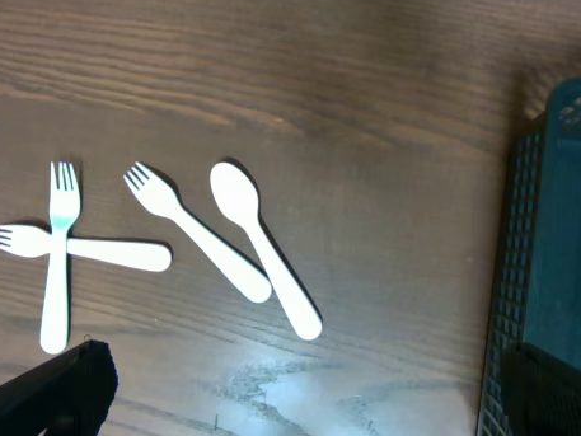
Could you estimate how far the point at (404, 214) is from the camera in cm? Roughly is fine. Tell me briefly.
I'd say 34 cm.

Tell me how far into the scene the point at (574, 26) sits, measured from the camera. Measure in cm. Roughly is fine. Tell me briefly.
Looks like 33 cm.

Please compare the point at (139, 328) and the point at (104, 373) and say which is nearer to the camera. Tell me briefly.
The point at (104, 373) is in front.

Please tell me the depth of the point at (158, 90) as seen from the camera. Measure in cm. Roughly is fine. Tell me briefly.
It's about 36 cm away.

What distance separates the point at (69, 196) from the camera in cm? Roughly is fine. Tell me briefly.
Around 36 cm.

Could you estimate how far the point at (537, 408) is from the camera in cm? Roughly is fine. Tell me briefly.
Close to 8 cm.

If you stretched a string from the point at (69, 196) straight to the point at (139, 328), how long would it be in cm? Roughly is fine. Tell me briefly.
Roughly 13 cm in a straight line.

